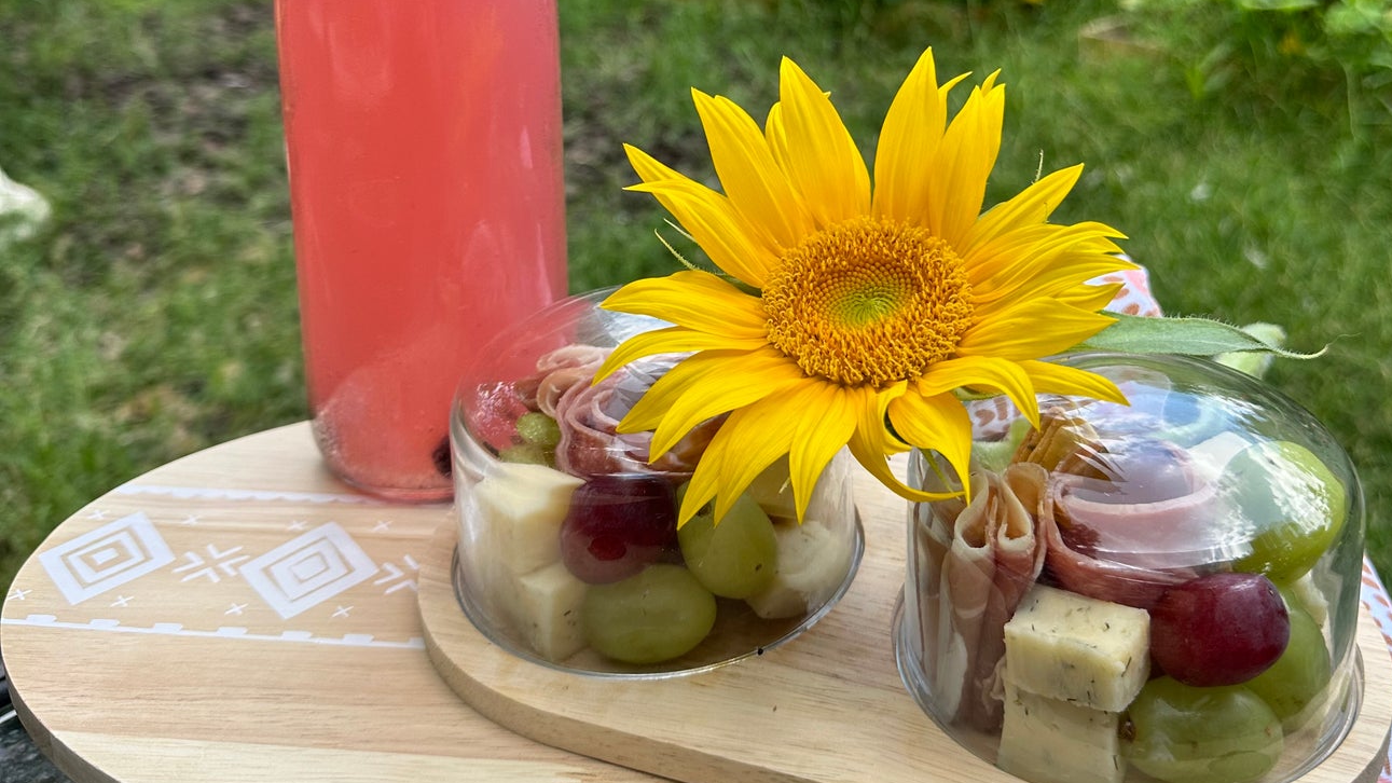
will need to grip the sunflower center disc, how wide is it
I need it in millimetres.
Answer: 47 mm
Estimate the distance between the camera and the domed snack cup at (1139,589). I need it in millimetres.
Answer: 394 mm
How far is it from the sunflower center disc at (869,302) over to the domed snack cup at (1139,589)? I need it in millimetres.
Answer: 87 mm
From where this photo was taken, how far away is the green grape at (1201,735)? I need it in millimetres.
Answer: 395 mm
